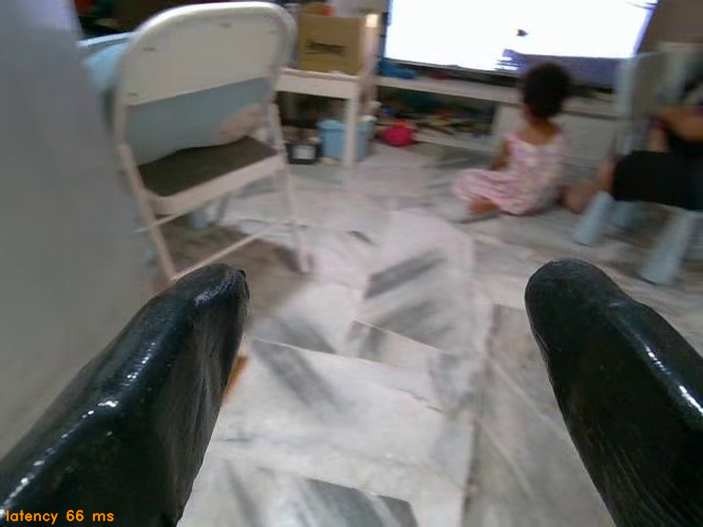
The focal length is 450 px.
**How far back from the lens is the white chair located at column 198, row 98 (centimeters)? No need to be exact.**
94 cm

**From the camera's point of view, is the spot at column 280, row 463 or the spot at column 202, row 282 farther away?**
The spot at column 280, row 463

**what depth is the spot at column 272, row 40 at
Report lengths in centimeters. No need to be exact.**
97 cm

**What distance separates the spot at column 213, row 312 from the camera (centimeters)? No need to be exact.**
8 cm

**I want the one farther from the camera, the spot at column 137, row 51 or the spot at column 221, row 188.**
The spot at column 221, row 188

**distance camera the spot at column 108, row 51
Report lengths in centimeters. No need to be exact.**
78 cm

